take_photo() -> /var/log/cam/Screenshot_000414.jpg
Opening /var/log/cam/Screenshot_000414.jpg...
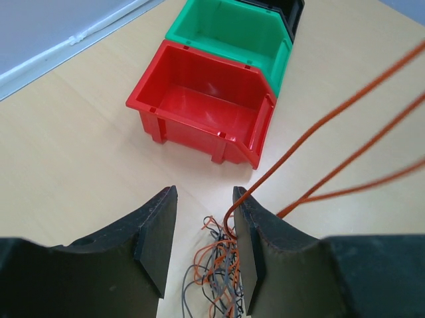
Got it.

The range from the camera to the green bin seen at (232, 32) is forty-four centimetres.
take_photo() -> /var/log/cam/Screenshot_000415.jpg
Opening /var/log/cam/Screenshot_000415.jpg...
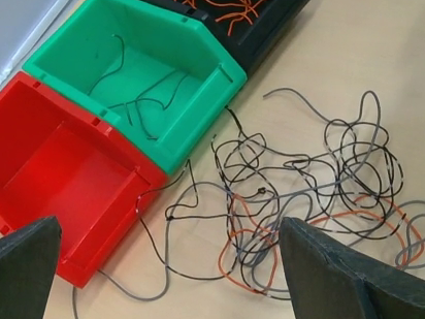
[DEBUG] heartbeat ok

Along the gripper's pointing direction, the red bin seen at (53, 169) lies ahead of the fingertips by nineteen centimetres.
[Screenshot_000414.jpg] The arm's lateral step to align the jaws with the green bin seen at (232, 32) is four centimetres to the right.
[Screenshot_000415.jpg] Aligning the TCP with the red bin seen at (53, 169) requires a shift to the left.
